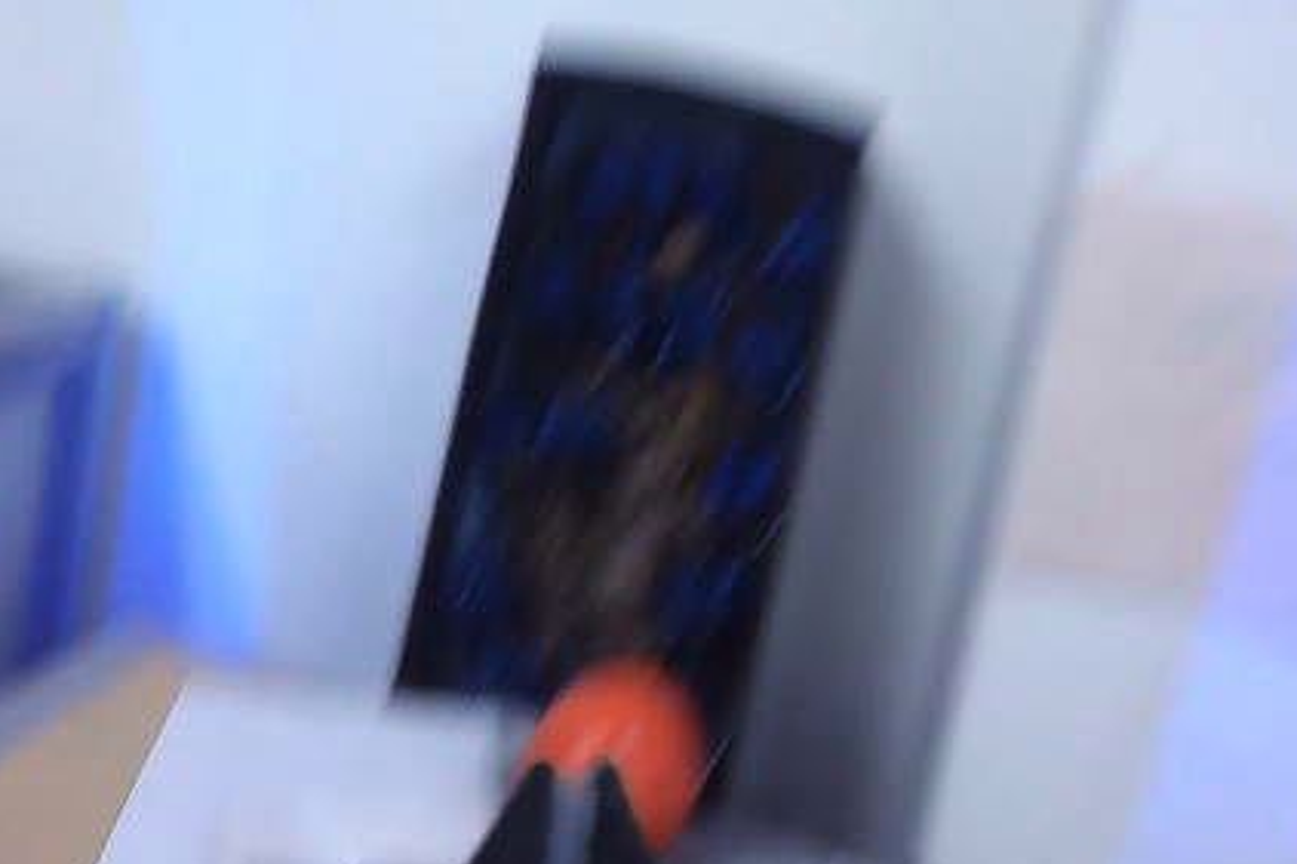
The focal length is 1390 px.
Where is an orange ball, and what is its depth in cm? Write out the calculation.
Position in the image: (625, 717)
Edge pixels: (559, 695), (702, 784)
Size in the image = √((702 − 559)² + (784 − 695)²) = 168 px
Real size ≈ 7.3 cm
Distance = focal length × real size ÷ size in the image = 1390 × 7.3 ÷ 168 = 60.4 cm
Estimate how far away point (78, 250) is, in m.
1.031
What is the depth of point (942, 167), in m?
0.922
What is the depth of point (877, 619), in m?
0.967
